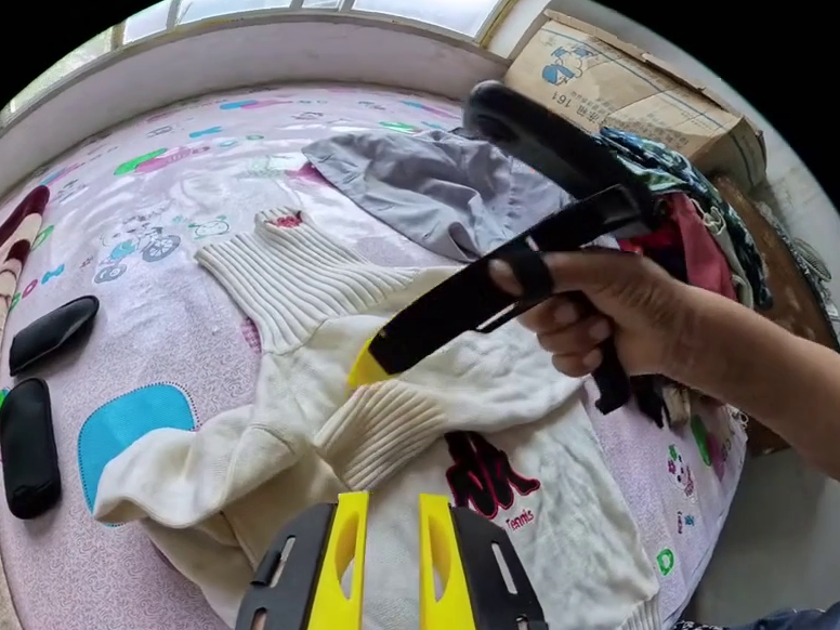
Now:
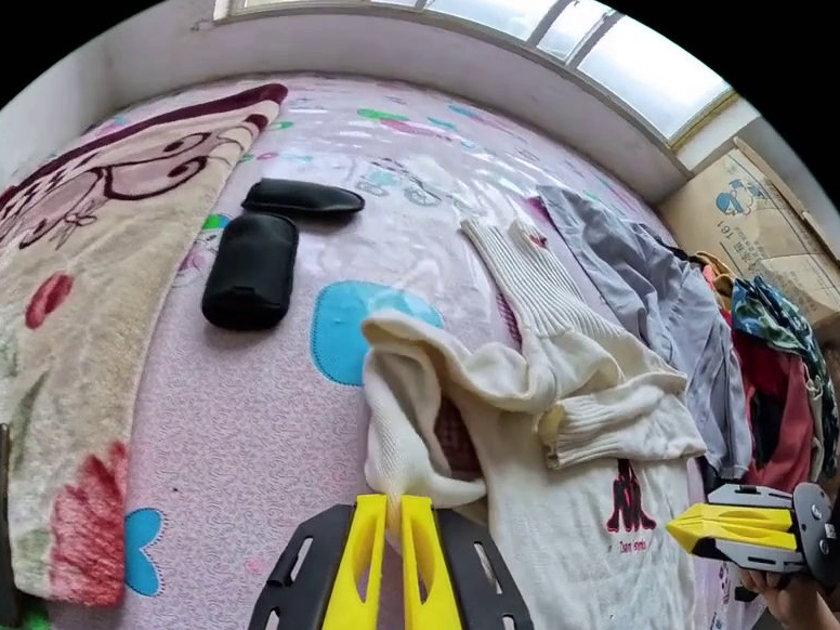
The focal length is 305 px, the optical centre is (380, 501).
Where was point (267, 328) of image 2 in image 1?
[56, 500]
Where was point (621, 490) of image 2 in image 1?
[464, 476]
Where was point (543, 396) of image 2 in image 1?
[259, 467]
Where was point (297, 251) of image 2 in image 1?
[51, 407]
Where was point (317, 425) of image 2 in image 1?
[117, 574]
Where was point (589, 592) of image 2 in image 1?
hidden
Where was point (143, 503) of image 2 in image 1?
out of view
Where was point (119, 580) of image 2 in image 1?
out of view
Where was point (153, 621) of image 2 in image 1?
out of view
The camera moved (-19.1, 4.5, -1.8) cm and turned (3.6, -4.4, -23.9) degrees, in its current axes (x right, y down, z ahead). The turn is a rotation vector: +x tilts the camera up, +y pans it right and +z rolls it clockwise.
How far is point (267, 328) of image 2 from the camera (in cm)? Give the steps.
Match in image 1: (56, 500)
Lens distortion: too large to triangulate
Depth: about 25.7 cm
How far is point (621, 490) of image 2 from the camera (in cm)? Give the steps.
Match in image 1: (464, 476)
Lens distortion: too large to triangulate
Depth: about 30.2 cm
